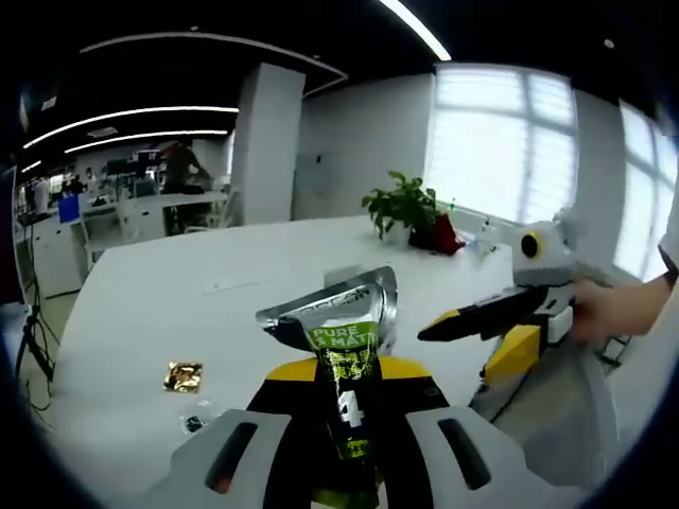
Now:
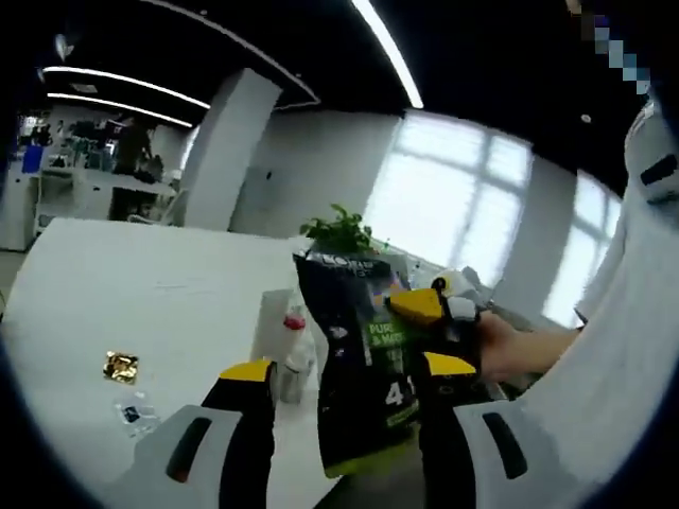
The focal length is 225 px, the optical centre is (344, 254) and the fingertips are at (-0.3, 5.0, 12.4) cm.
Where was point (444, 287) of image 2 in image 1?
[535, 246]
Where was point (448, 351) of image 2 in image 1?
[540, 321]
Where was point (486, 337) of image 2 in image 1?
[581, 300]
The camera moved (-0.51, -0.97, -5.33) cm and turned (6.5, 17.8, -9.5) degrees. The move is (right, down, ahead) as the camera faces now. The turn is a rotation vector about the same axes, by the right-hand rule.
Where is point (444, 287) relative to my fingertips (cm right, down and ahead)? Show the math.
Same point in image 1: (535, 246)
Lens distortion: too large to triangulate
Depth ≈ 26.5 cm
Right of the camera ≈ 12.7 cm
Down from the camera ≈ 4.3 cm
From the fingertips = (right, down, depth) - fingertips = (12.7, 4.3, 26.5) - (-0.3, 5.0, 12.4) = (13.0, -0.7, 14.1) cm
If I closed now, would that point be between the fingertips? no
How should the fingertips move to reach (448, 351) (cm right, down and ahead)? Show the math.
Same point in image 1: (540, 321)
Lens distortion: too large to triangulate
Depth ≈ 18.2 cm
Right of the camera ≈ 9.8 cm
Down from the camera ≈ 9.2 cm
From the fingertips = (right, down, depth) - fingertips = (9.8, 9.2, 18.2) - (-0.3, 5.0, 12.4) = (10.1, 4.2, 5.8) cm
If I closed now, would that point be between the fingertips? no
